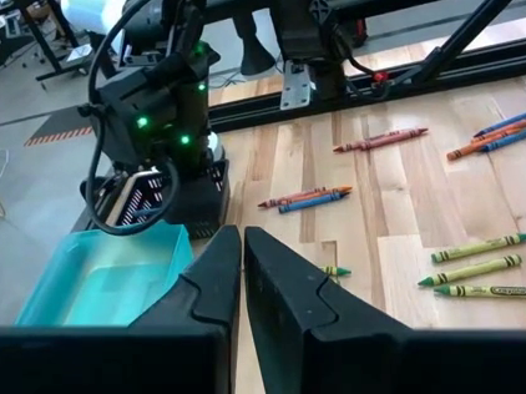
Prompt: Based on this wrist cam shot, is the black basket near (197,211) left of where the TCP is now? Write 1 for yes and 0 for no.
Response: 1

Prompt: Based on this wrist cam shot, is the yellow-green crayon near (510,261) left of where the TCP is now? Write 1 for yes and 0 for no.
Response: 0

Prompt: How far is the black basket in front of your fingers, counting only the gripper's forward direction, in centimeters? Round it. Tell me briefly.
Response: 35 centimetres forward.

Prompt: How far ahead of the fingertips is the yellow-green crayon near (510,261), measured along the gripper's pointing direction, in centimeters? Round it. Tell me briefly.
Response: 22 centimetres or so.

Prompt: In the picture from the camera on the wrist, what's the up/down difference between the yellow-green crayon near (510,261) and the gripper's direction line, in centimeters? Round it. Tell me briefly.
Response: Estimate: 15 centimetres down.

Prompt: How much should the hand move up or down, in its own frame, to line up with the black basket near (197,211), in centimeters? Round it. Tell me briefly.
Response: It's 16 centimetres down.

